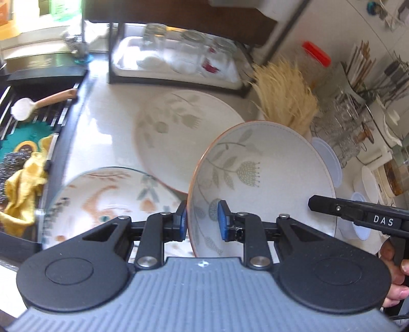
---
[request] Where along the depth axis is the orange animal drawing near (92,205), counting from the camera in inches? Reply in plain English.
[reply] The orange animal drawing near (92,205) is at a depth of 8.0 inches.
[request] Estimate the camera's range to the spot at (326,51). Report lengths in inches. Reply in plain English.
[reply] The camera sees the spot at (326,51) at a depth of 16.4 inches.
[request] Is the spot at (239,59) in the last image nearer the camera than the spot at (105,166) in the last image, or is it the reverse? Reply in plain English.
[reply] Of the spot at (239,59) in the last image and the spot at (105,166) in the last image, the one in front from the camera's view is the spot at (105,166) in the last image.
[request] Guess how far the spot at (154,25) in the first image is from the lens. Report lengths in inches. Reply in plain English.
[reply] The spot at (154,25) in the first image sits 11.6 inches from the camera.
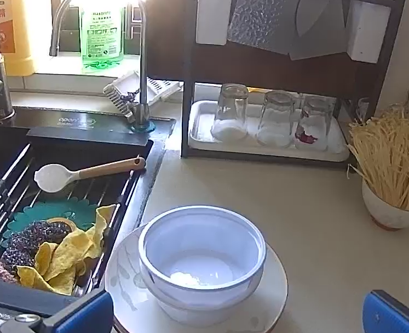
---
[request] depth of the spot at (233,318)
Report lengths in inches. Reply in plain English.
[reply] The spot at (233,318) is at a depth of 14.3 inches.
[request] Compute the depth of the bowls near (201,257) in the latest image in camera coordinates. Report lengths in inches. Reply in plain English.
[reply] As far as I can tell, the bowls near (201,257) in the latest image is 16.7 inches from the camera.
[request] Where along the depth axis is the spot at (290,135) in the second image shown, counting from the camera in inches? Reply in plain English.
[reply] The spot at (290,135) in the second image shown has a depth from the camera of 27.3 inches.
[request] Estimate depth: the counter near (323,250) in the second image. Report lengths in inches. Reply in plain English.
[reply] The estimated depth of the counter near (323,250) in the second image from the camera is 19.9 inches.
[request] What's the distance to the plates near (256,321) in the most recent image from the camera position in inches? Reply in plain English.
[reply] The estimated depth of the plates near (256,321) in the most recent image from the camera is 14.2 inches.
